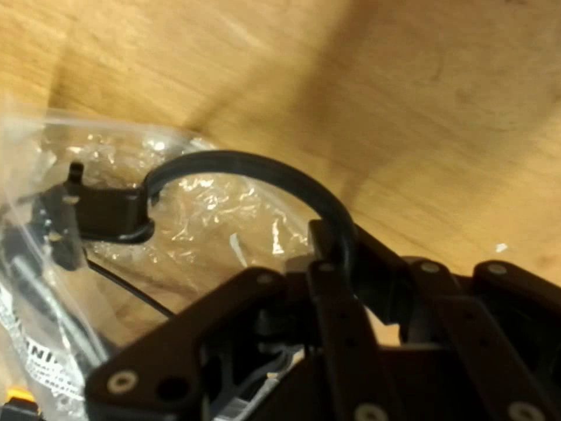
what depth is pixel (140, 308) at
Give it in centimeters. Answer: 27 cm.
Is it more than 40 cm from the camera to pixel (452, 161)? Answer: No.
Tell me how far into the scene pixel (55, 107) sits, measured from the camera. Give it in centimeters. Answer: 20 cm.
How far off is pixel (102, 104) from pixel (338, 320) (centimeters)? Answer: 16 cm.
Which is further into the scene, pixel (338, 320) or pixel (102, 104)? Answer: Pixel (102, 104).
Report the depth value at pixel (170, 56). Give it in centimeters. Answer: 18 cm.
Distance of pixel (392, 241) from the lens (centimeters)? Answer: 23 cm.
